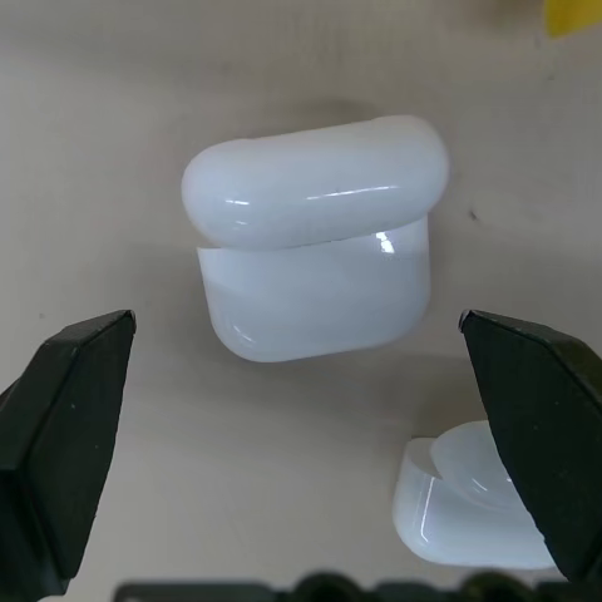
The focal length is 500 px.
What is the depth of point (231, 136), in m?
0.102
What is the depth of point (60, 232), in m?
0.109
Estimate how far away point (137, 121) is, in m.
0.102
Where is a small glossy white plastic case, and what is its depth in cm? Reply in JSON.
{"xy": [314, 216], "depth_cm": 8.5}
